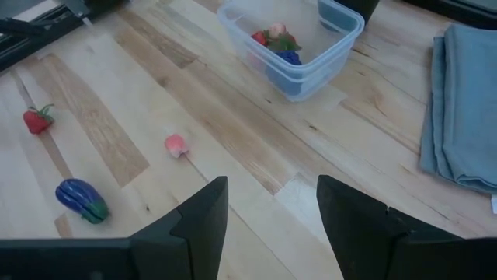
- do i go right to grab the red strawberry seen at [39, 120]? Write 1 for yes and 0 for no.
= 0
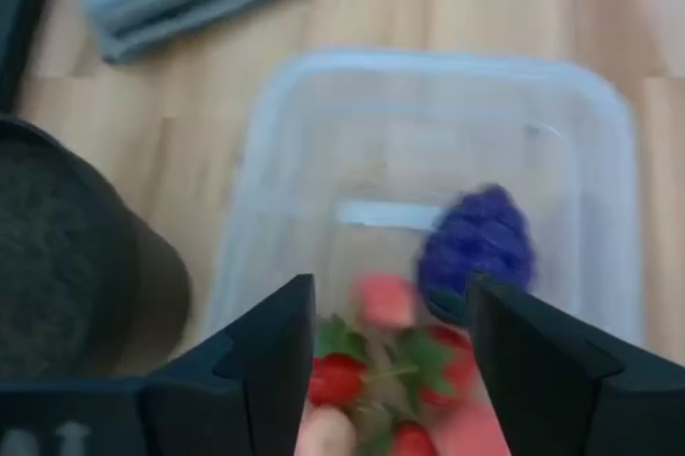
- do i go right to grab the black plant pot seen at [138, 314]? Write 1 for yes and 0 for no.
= 0
